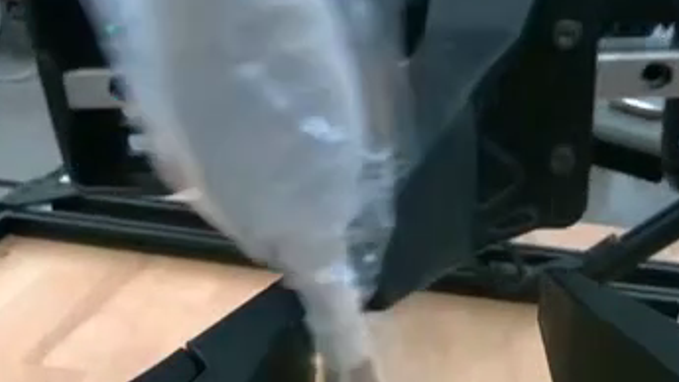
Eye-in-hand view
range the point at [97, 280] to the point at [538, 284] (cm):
36
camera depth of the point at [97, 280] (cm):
52
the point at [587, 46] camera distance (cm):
12
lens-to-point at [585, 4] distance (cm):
12
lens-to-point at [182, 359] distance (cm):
7
